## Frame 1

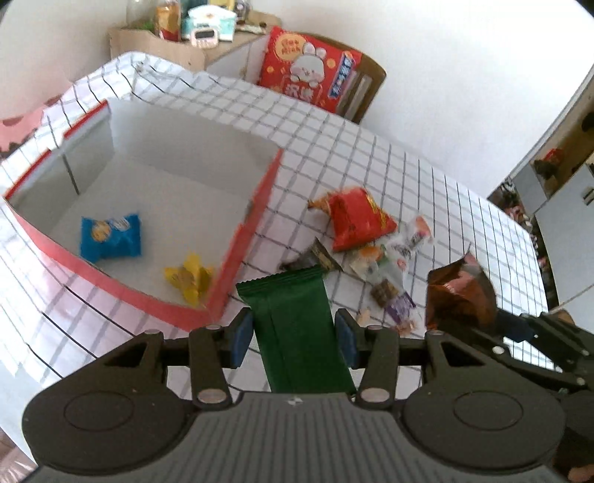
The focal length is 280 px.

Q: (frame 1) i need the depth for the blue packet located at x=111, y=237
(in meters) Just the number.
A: 0.266
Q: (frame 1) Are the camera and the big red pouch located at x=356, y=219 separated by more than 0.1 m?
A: Yes.
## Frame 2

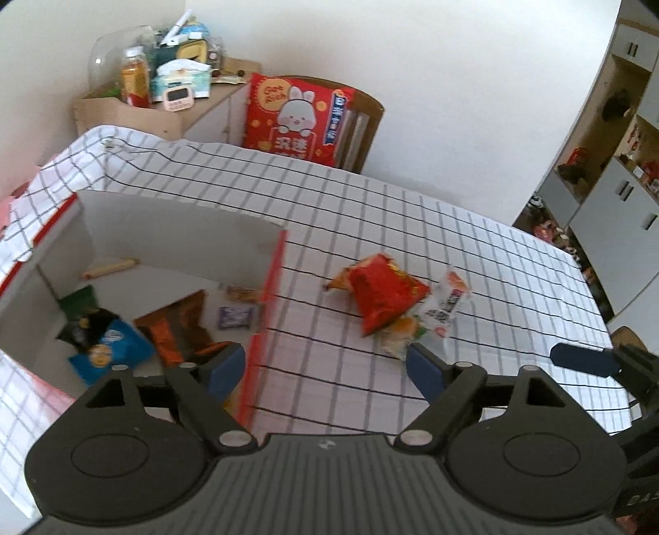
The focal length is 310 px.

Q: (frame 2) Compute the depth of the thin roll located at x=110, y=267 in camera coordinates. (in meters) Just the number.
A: 0.330
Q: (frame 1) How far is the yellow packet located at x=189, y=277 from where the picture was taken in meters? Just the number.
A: 0.274
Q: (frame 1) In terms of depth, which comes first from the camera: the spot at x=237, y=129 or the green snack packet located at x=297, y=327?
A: green snack packet located at x=297, y=327
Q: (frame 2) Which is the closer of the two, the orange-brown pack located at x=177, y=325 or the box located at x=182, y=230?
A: orange-brown pack
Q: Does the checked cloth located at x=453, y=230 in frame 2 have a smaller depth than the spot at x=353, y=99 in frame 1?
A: Yes.
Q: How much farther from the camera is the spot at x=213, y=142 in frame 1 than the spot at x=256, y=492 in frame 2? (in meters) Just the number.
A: 0.281
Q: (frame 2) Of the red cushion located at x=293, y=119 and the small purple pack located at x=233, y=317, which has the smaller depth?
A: small purple pack
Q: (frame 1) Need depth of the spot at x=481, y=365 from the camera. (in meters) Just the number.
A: 0.064
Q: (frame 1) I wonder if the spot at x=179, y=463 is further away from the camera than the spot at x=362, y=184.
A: No.
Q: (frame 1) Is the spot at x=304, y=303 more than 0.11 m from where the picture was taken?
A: Yes.
